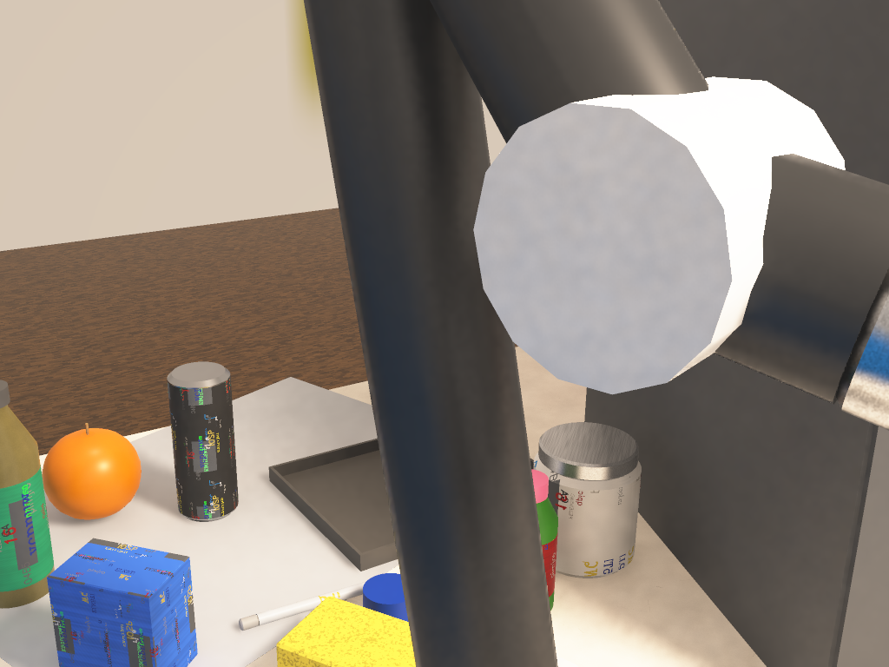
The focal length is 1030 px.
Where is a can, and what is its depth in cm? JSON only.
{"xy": [203, 440], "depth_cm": 87.8}
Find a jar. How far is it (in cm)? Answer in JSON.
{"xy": [592, 496], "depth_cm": 80.2}
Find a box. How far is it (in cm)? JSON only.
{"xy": [123, 607], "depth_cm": 67.3}
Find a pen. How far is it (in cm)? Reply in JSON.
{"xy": [298, 607], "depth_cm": 78.0}
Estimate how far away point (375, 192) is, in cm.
41.5
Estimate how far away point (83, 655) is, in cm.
69.8
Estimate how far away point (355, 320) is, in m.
4.176
